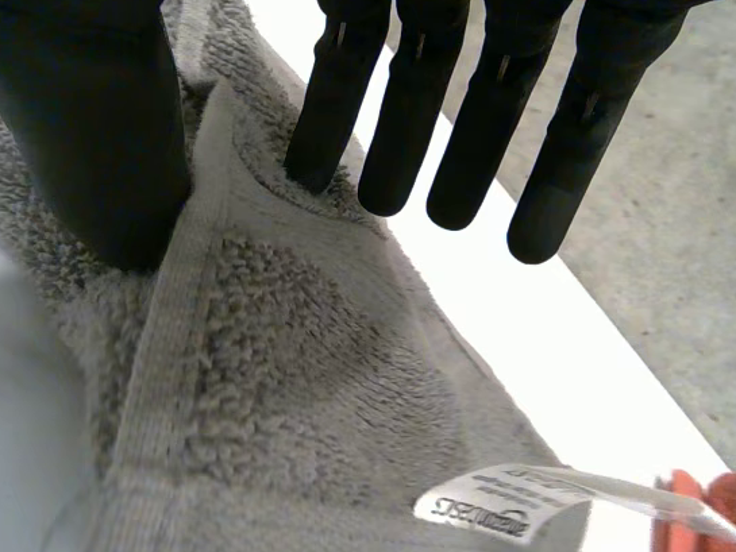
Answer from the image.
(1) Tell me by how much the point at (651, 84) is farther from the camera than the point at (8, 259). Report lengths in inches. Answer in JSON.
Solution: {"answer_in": 14.3}
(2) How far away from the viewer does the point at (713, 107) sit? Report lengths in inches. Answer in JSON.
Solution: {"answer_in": 18.2}
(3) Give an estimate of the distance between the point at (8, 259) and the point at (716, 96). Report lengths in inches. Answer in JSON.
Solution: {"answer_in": 21.0}
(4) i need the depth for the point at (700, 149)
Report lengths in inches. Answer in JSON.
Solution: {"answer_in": 18.5}
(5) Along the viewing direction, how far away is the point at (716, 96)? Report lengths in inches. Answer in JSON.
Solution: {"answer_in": 18.2}
